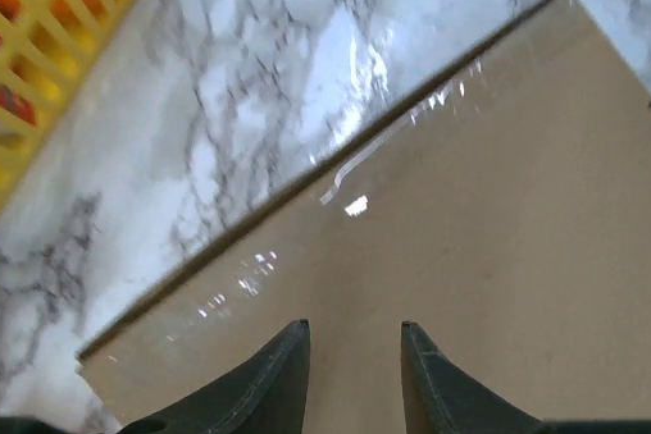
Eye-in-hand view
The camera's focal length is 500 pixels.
Tell me the gap between the fingertips and the box at [529, 213]. -> 10.5 cm.
